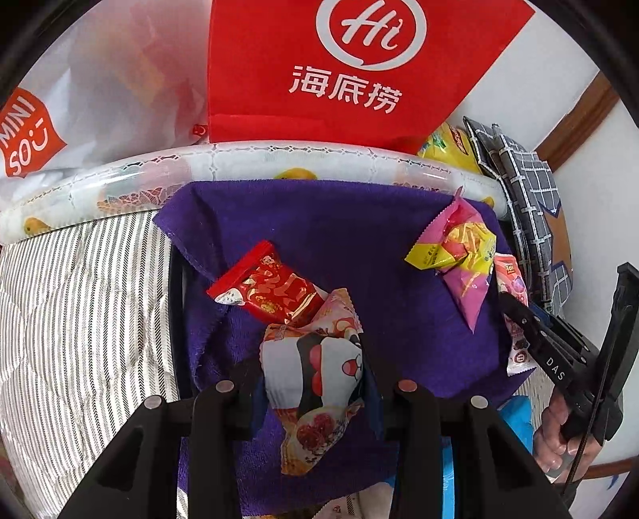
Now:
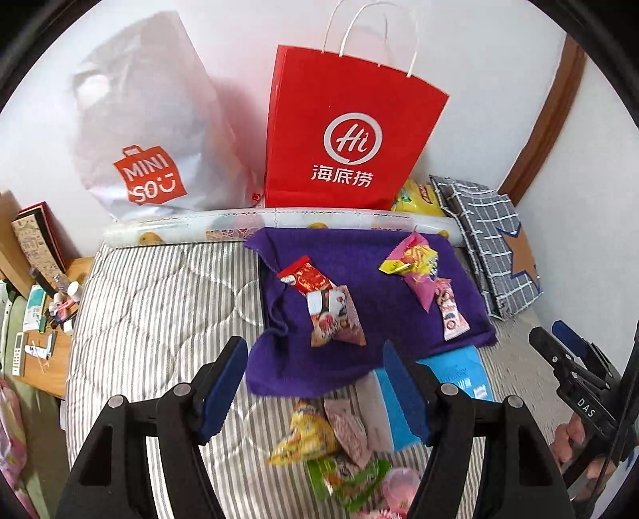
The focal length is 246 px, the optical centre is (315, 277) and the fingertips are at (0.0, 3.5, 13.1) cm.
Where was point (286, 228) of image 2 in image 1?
[233, 180]
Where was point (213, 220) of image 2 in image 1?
[104, 181]
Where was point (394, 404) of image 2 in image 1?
out of view
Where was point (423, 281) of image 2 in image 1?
[477, 286]
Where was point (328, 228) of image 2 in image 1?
[316, 179]
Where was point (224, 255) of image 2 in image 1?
[132, 238]
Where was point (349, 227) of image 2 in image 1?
[354, 178]
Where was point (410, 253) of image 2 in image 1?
[457, 235]
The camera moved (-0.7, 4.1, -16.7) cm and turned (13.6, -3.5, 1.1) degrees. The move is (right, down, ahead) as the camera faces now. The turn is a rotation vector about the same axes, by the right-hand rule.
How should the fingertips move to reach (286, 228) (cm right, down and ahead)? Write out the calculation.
Same point in image 1: (233, 180)
Lens distortion: too large to triangulate
Estimated depth ≈ 33.7 cm
Right of the camera ≈ -4.1 cm
Down from the camera ≈ -6.9 cm
From the fingertips = (right, down, depth) − fingertips = (-4.1, -6.9, 33.7) − (0.0, 3.5, 13.1) = (-4.1, -10.4, 20.6) cm
Would closing now pinch that exact spot? no
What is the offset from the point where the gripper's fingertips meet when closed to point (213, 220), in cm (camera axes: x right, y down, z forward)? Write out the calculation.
Same point in image 1: (104, 181)
Lens distortion: too large to triangulate
Estimated depth ≈ 30.8 cm
Right of the camera ≈ -14.0 cm
Down from the camera ≈ -7.8 cm
From the fingertips = (right, down, depth) − fingertips = (-14.0, -7.8, 30.8) − (0.0, 3.5, 13.1) = (-14.0, -11.3, 17.7) cm
Would closing now pinch that exact spot? no
